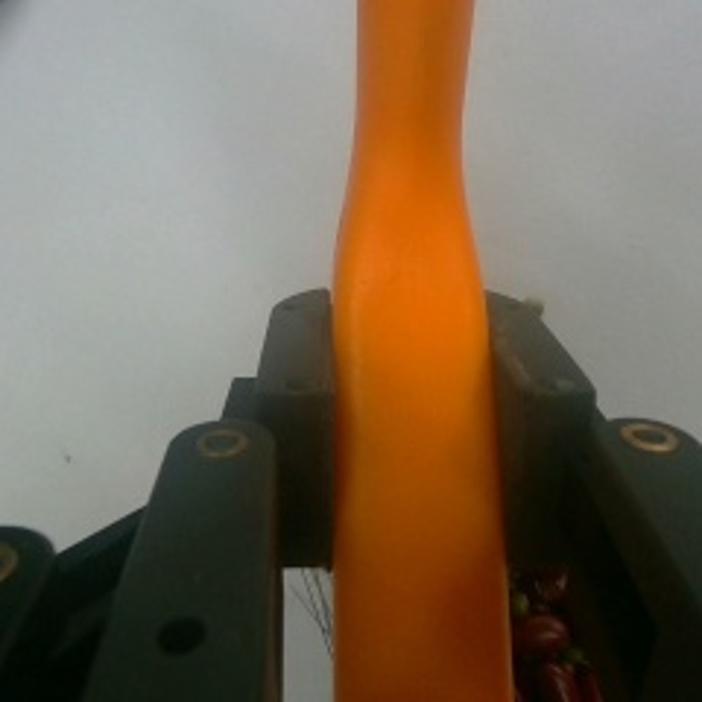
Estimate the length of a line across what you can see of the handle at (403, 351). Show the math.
Physical size ≈ 1.9 cm
Edges: (334, 351), (489, 351)
Size in the image = 489 - 334 = 155 px
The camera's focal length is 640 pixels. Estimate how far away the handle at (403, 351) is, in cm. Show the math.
Distance = focal length * physical size / size in the image = 640 * 1.9 / 155 = 7.8 cm
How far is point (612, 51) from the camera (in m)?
0.168
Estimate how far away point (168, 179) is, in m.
0.181
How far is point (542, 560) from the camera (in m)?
0.076
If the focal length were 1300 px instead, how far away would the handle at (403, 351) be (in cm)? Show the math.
Distance = focal length * physical size / size in the image = 1300 * 1.9 / 155 = 15.9 cm
